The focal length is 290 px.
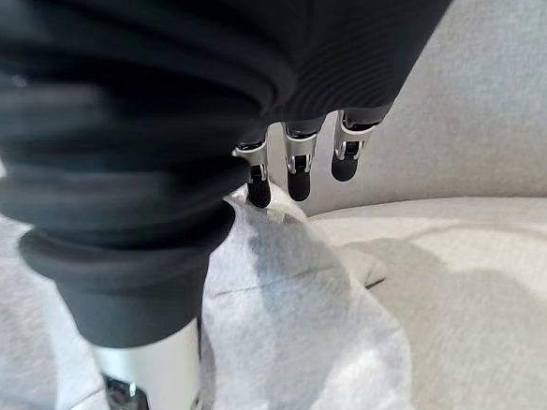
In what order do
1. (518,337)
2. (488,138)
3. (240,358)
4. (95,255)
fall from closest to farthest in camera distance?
(95,255)
(240,358)
(518,337)
(488,138)

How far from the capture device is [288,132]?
150 millimetres

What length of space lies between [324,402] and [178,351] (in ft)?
0.24

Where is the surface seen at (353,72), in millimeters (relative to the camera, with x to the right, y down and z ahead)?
(21, -34, 81)

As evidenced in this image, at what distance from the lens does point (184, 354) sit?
0.06 meters

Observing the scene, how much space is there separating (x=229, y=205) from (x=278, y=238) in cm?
5.9

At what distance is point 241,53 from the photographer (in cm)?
5.2

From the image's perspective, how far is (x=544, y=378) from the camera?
0.419ft

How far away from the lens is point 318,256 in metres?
0.12

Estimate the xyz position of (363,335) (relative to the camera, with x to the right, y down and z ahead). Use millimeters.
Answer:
(35, 51, 115)

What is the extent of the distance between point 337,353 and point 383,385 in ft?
0.06

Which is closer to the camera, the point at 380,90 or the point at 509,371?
the point at 380,90

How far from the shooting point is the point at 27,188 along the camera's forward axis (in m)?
0.04

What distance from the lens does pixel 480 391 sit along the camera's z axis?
12.7cm

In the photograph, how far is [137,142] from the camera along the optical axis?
0.141 feet

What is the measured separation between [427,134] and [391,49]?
22.0cm

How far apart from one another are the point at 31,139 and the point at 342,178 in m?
0.17

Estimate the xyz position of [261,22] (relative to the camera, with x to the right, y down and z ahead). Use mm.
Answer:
(-2, -31, 52)

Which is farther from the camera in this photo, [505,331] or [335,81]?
[505,331]

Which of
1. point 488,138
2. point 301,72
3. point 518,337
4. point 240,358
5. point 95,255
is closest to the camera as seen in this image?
point 95,255

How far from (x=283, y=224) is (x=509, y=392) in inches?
4.76

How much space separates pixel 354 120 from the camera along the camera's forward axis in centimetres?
14.0
